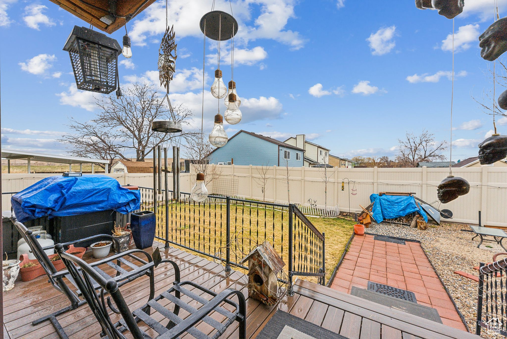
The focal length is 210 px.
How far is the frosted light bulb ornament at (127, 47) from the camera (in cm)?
184.6
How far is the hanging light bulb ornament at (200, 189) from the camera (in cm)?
196.6
